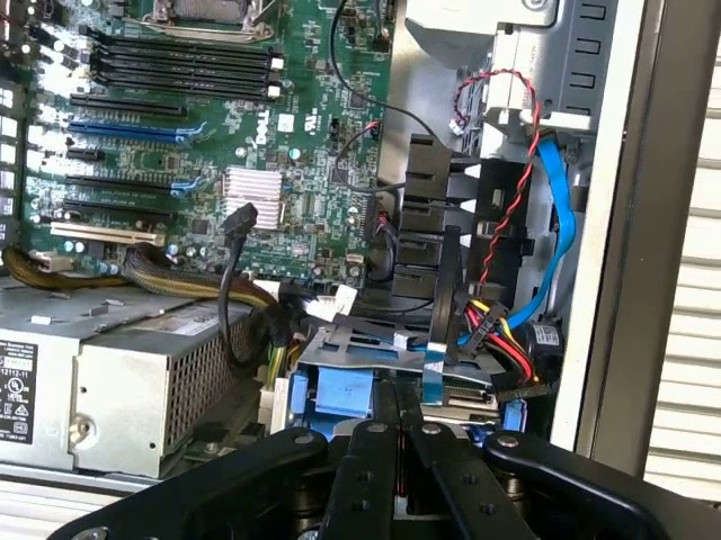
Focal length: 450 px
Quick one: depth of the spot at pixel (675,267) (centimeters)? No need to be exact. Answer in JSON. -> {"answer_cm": 19}
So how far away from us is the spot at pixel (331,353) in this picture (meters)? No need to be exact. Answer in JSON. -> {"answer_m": 0.24}
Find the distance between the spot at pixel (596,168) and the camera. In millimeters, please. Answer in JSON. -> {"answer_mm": 191}
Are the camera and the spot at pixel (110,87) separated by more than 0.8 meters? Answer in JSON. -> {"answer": false}
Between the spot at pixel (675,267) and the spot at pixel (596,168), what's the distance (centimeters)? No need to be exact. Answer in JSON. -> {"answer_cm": 6}
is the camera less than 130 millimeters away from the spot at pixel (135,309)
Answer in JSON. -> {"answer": false}
